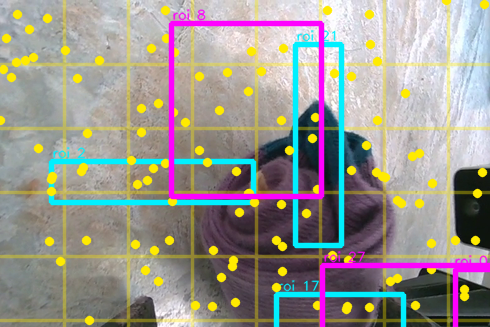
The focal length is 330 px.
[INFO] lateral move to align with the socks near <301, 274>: Right: 0.009 m.
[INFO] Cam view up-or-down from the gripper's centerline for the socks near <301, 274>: Up.
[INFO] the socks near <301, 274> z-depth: 0.084 m.
